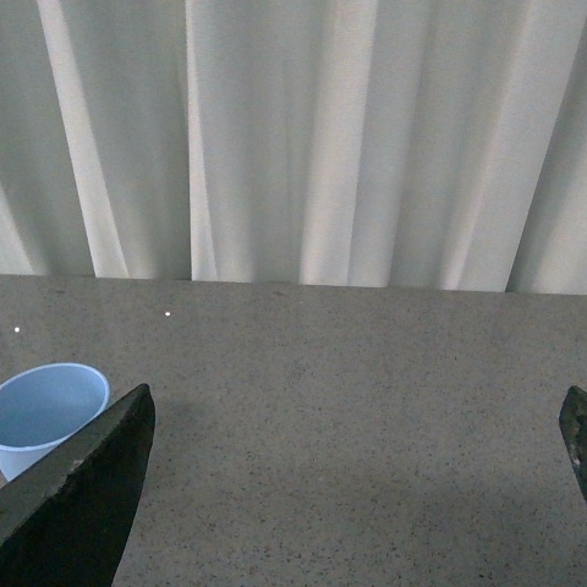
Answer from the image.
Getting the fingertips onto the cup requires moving 21.0 cm left, 18.1 cm down and 19.5 cm forward.
